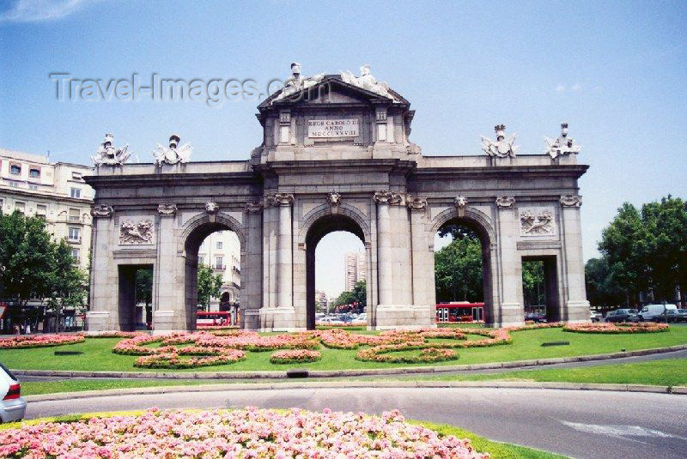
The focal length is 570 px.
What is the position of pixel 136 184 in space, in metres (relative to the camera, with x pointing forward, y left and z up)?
(43.25, 15.62, 3.36)

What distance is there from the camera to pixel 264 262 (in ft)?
132

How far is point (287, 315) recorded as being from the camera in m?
38.2

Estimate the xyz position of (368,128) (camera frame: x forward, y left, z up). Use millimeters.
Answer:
(41000, -1809, 7237)

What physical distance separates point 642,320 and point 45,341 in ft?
172

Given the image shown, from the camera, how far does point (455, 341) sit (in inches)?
1262

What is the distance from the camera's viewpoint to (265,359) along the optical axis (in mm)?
27391

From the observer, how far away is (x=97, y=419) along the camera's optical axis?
11.6 m

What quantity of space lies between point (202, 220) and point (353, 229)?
11.6 meters

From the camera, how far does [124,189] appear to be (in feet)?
143

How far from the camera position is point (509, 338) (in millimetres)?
31453

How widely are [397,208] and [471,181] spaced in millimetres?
6469

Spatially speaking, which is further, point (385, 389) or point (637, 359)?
point (637, 359)

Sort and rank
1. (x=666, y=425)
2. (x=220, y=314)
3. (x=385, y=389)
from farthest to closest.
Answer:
(x=220, y=314) → (x=385, y=389) → (x=666, y=425)

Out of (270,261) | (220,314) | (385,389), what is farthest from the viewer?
(220,314)

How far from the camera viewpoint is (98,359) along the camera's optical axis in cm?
2786

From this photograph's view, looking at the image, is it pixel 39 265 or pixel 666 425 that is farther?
pixel 39 265

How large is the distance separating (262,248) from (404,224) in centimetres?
1036

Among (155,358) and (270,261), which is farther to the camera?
(270,261)

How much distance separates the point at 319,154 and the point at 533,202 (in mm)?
16354

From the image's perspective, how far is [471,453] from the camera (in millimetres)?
8578

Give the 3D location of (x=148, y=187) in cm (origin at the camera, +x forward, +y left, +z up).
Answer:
(4331, 1467, 317)

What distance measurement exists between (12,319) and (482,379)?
6828 centimetres
